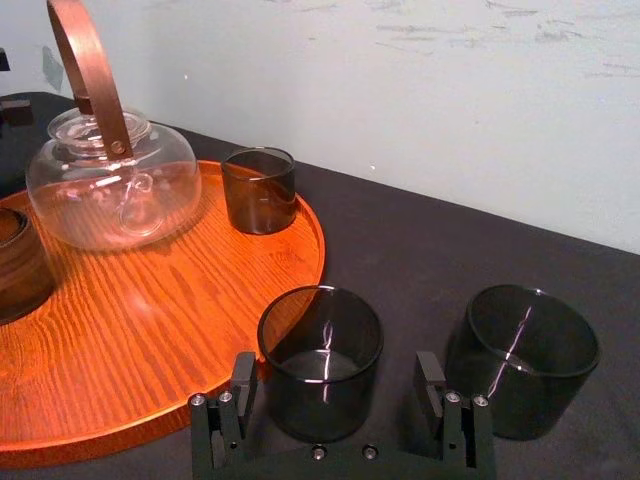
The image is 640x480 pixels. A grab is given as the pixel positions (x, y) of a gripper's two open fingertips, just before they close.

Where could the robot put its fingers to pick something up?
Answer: [[240, 361], [396, 365]]

